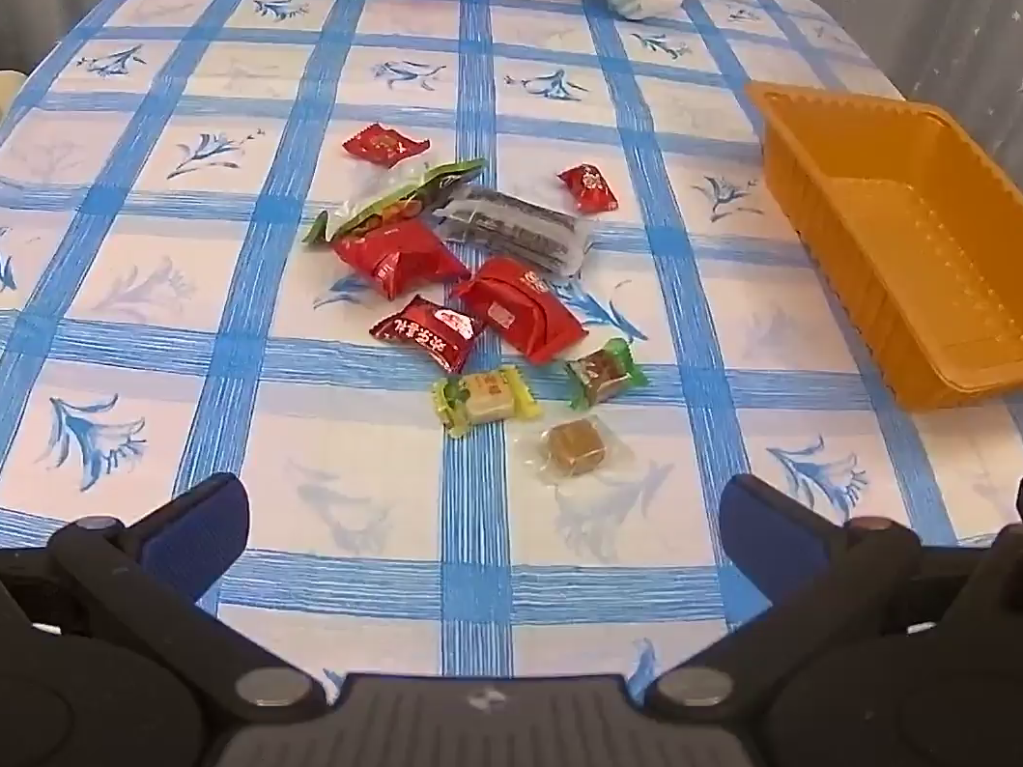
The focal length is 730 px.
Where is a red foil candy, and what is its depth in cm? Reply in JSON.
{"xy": [405, 254], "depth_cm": 35.6}
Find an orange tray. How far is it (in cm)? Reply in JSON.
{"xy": [968, 301], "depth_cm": 43.5}
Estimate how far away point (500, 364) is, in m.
0.353
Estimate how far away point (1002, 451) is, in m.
0.343
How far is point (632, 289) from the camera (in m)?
0.401
